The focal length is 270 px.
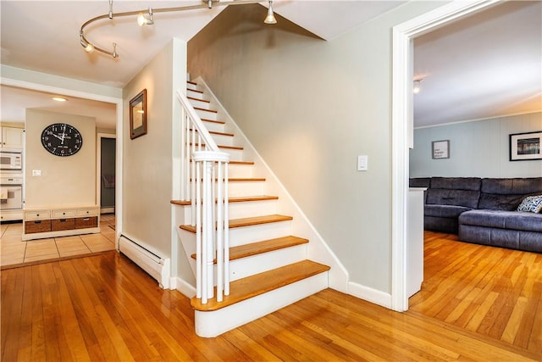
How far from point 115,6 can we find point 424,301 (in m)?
3.06

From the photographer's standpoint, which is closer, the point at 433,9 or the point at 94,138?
the point at 433,9

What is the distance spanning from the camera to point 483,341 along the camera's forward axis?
1486mm

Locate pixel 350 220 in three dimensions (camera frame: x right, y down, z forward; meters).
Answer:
(0.62, 0.31, 2.08)

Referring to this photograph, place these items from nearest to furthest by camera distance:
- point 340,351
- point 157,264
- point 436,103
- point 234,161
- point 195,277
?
point 340,351 → point 195,277 → point 157,264 → point 234,161 → point 436,103

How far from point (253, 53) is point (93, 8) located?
5.50 ft

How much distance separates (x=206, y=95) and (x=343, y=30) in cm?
247

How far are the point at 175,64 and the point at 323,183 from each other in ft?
5.34

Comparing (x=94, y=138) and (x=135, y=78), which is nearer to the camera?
(x=135, y=78)

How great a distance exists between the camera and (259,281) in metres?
1.87

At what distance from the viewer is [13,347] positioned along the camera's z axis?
1.43m

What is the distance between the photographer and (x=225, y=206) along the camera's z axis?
5.38 feet

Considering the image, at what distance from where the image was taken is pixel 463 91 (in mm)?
3762

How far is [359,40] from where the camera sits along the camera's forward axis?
1998mm

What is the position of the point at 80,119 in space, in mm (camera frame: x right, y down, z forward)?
(-3464, -1111, 4863)

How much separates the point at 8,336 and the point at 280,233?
1.88 metres

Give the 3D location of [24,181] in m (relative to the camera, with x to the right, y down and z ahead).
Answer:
(-4.01, 0.01, 4.35)

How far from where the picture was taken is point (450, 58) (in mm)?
2811

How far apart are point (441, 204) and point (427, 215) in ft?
1.73

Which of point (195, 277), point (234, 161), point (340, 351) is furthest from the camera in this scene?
point (234, 161)

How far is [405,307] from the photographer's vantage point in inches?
71.1

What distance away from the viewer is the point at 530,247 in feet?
11.3

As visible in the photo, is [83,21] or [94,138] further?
[94,138]
